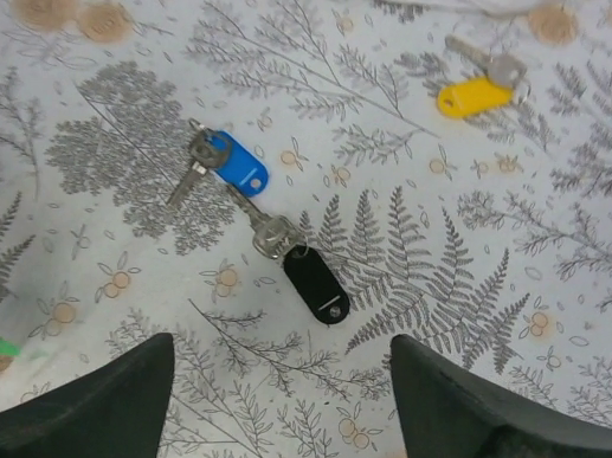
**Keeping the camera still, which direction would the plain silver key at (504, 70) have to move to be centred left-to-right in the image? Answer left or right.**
left

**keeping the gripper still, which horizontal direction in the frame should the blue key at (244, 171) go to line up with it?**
right

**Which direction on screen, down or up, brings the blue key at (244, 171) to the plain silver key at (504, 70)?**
up

